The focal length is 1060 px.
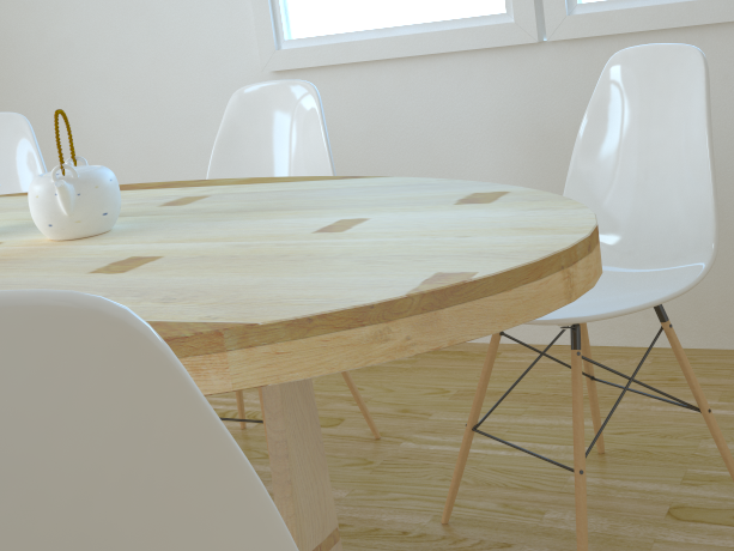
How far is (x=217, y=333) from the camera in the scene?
1.09m

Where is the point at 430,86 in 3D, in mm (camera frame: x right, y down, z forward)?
(190, -565, 3139)

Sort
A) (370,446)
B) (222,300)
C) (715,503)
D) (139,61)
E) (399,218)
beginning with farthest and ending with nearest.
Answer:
(139,61) → (370,446) → (715,503) → (399,218) → (222,300)

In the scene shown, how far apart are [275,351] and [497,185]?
2.38 feet

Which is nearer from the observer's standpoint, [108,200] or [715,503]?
[108,200]

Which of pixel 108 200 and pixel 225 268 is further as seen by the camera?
pixel 108 200

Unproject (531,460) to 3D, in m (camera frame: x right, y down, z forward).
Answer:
(0.37, 0.41, 2.42)

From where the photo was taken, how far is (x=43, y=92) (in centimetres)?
386

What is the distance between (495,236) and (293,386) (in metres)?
0.40

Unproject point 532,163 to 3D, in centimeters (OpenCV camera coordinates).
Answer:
(48, -33, 306)

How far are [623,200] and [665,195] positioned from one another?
111 mm

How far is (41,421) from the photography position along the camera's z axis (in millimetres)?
596

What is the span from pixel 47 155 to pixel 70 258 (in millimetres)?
2490

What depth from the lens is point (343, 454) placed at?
2.61 meters

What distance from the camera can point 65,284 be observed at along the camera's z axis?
4.62ft

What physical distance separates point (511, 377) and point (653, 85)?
1.11 metres

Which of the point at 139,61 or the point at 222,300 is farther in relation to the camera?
the point at 139,61

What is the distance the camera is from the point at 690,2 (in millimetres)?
2682

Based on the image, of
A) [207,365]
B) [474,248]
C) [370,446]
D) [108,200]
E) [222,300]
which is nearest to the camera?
[207,365]

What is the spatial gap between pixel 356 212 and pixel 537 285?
502 mm

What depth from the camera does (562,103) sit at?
2.96 meters

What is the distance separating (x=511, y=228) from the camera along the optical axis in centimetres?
138

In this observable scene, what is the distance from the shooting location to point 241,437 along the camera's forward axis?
9.20 ft
